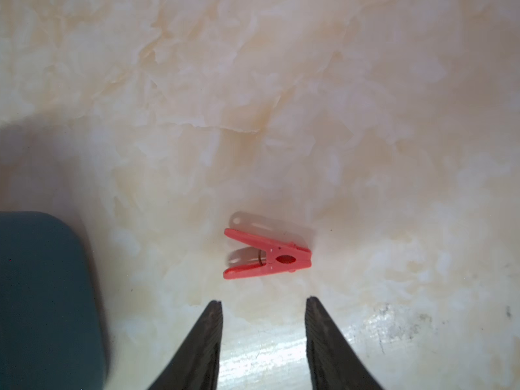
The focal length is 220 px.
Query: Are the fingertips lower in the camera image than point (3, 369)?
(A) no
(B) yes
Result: (A)
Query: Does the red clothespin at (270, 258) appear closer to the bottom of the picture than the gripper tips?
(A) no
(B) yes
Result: (A)
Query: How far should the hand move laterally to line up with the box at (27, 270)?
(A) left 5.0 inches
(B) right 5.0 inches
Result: (A)
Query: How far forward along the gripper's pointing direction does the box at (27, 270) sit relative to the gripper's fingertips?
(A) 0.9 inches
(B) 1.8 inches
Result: (A)
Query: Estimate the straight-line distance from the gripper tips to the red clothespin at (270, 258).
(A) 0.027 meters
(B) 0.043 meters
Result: (B)
